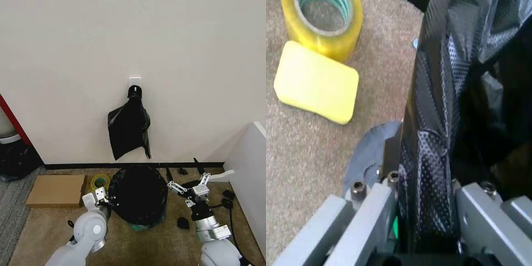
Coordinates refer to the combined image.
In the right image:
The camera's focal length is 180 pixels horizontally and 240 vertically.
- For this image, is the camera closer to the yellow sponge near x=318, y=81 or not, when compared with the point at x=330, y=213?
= nope
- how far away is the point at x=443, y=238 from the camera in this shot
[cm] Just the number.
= 8.1
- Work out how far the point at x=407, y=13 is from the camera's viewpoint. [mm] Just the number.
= 410
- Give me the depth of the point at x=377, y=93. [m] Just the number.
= 0.349
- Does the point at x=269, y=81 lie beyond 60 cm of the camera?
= nope
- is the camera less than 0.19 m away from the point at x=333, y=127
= nope
